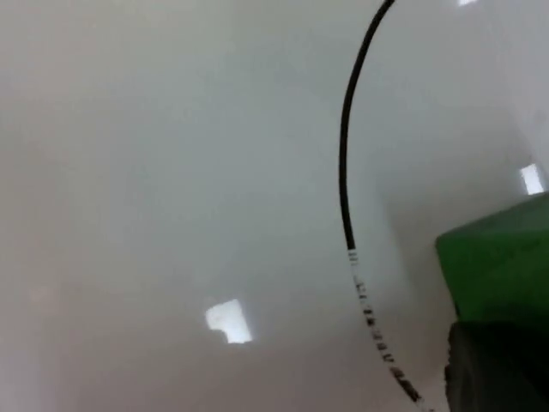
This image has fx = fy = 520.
What's the range from the camera to point (375, 86)?
a) 14 cm
b) 7 cm
=> a) 14 cm
What's the range from the camera to point (521, 209)?
a) 5 cm
b) 3 cm
c) 8 cm
d) 14 cm
=> d) 14 cm
What's the range from the camera to point (425, 83)?
a) 7 cm
b) 15 cm
=> b) 15 cm
What's the range from the camera to point (421, 208)?
a) 14 cm
b) 59 cm
c) 29 cm
d) 120 cm
=> a) 14 cm
What's the range from the camera to point (424, 258)?
a) 14 cm
b) 31 cm
=> a) 14 cm
What's the range from the camera to point (112, 174)?
a) 12 cm
b) 24 cm
c) 17 cm
=> a) 12 cm
What's the distance from my viewpoint to point (226, 281)?
a) 12 cm
b) 4 cm
c) 6 cm
d) 8 cm
=> a) 12 cm
How far does point (375, 86) sit from point (226, 281)?
a) 5 cm
b) 7 cm
c) 3 cm
=> b) 7 cm
